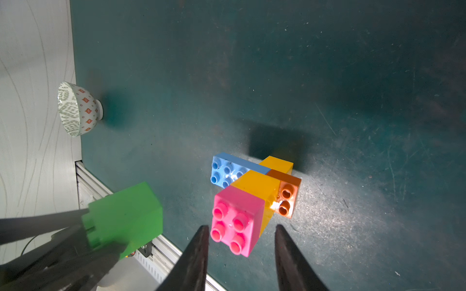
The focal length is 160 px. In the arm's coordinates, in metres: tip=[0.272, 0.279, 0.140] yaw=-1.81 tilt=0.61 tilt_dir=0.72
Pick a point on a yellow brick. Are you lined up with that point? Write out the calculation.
Yellow brick: at (257, 183)
Going straight down, the gripper lands at: (247, 223)
Error right in the picture ~ -0.009 m (as if seen from straight overhead; perspective puts the point's pixel right of the landing spot)
Error up in the picture ~ 0.013 m
Picture right, in the arm's axes = (cos(yaw), sin(yaw)) = (cos(-1.81), sin(-1.81)) = (-0.237, -0.972)
Picture up, in the arm's axes = (-sin(yaw), cos(yaw)) = (0.972, -0.237)
Move = error right * picture right + error up * picture up = -0.009 * (-0.237, -0.972) + 0.013 * (0.972, -0.237) = (0.015, 0.006) m
Goal = tip + move = (0.272, 0.279) + (0.015, 0.006) = (0.287, 0.285) m
Distance to move = sqrt(0.015**2 + 0.006**2) = 0.016 m
Lined up (within 0.02 m)? 0.016 < 0.02, so yes
